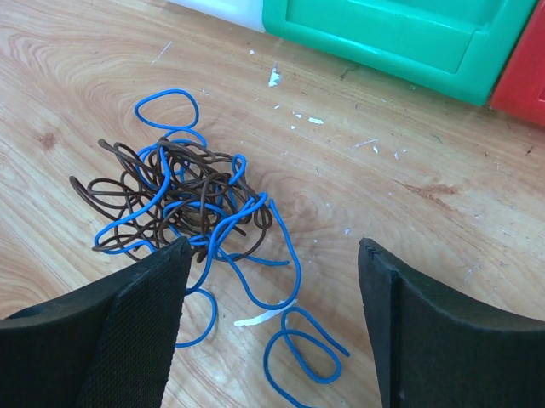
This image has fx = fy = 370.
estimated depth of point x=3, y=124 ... 29.5 cm.
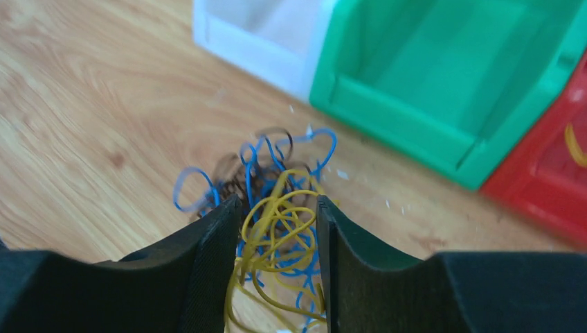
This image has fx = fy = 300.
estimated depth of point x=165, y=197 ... 24.4 cm.
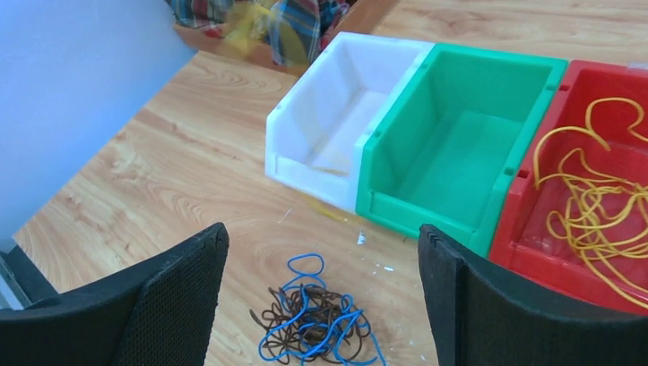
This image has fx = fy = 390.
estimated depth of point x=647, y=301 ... 22.4 cm.
